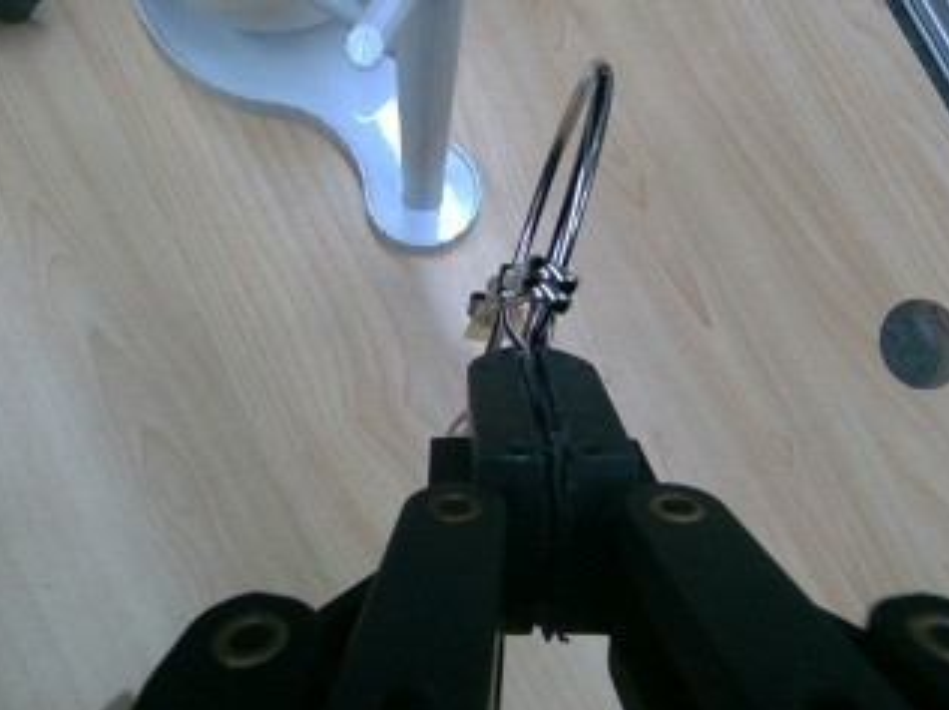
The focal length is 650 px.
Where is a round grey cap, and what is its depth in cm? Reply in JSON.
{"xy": [923, 343], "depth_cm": 35.0}
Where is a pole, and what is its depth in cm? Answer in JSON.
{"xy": [429, 103], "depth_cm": 22.5}
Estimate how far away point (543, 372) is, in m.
0.122
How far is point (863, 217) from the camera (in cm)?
35.5
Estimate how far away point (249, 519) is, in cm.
31.2
